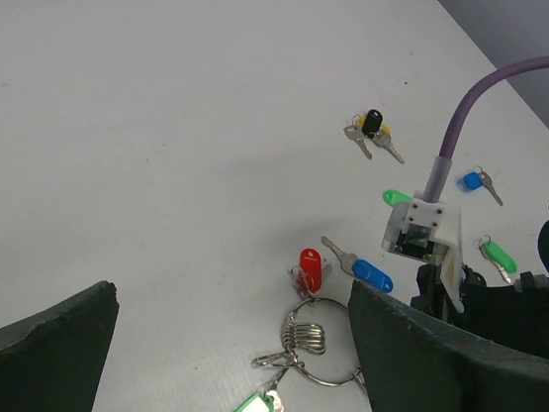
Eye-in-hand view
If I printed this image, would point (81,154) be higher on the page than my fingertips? Yes.
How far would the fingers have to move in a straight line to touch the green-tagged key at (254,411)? 21 centimeters.
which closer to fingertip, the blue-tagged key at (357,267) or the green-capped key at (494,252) The blue-tagged key.
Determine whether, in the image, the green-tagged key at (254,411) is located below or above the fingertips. Below.
